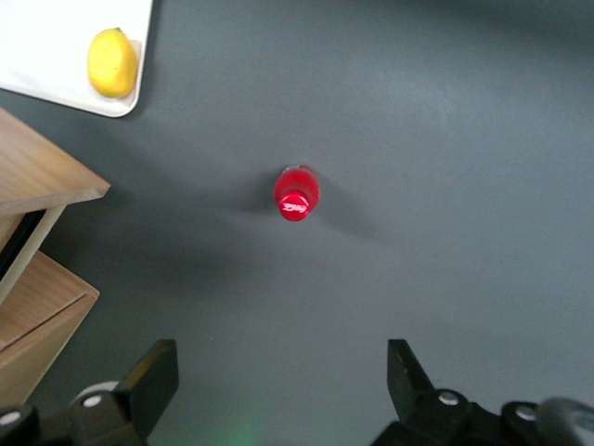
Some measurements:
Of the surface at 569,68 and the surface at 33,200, the surface at 33,200 is higher.
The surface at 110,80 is 5 cm above the table.
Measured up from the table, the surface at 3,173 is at 26 cm.
